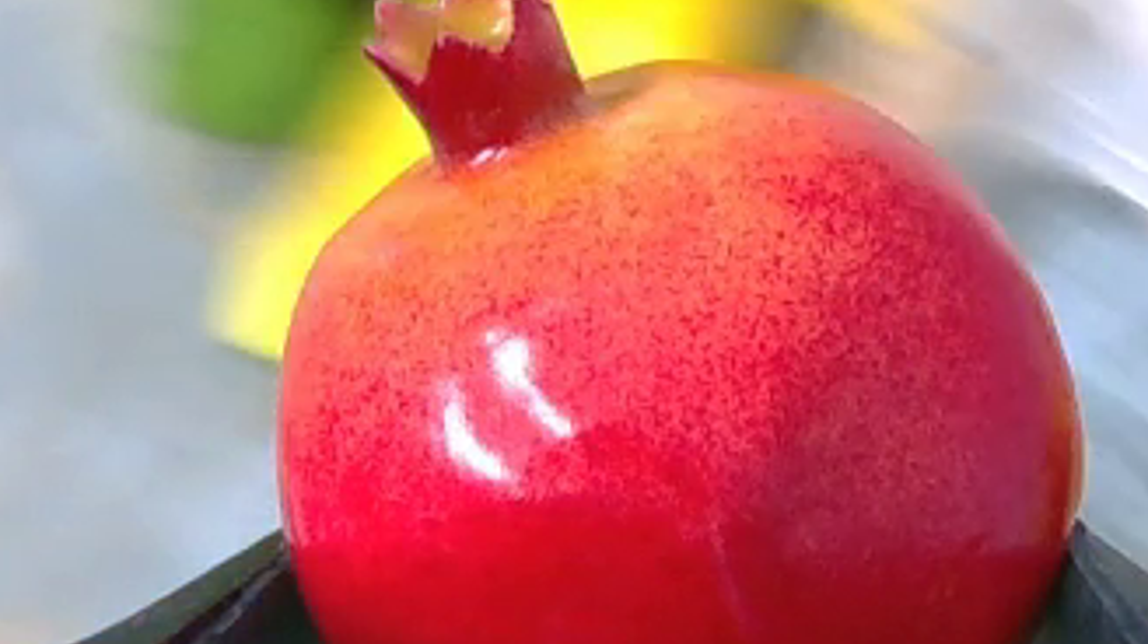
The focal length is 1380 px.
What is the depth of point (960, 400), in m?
0.111
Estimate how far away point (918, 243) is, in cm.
11.4
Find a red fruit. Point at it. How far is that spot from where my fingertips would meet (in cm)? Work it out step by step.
Where the fingertips would meet: at (687, 546), depth ≈ 14.9 cm
Red fruit: at (684, 449), depth ≈ 10.1 cm
Ahead = object depth - fingertip depth = 10.1 - 14.9 = -4.8 cm
Right of the fingertips ≈ 0.1 cm
Down from the fingertips ≈ -1.3 cm
Total distance = sqrt(ahead^2 + right^2 + down^2) = sqrt((-4.8)^2 + 0.1^2 + (-1.3)^2) = 5.0 cm
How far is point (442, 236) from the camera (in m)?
0.110
